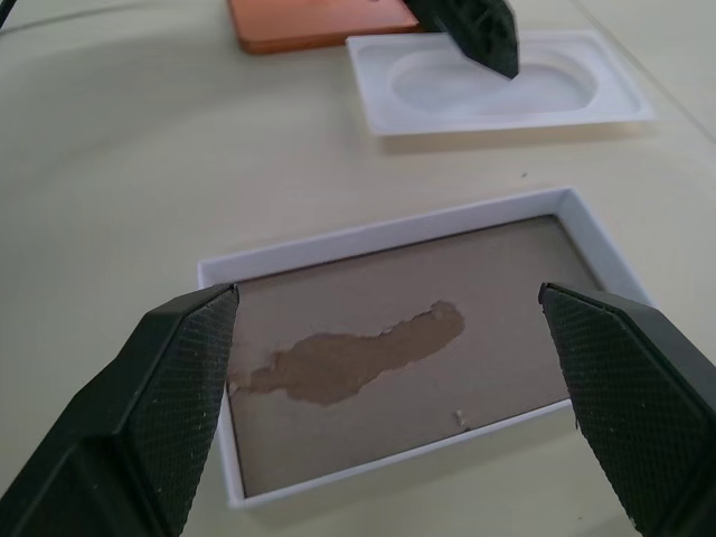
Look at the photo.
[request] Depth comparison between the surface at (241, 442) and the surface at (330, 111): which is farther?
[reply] the surface at (330, 111)
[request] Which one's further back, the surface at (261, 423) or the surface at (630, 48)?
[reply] the surface at (630, 48)
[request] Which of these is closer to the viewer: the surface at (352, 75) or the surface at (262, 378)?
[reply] the surface at (262, 378)
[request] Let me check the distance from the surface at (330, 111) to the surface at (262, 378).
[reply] approximately 165 millimeters
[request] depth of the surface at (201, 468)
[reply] approximately 77 millimeters
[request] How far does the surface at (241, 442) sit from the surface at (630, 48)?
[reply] approximately 377 millimeters
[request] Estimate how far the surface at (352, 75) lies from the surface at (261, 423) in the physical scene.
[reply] approximately 220 millimeters
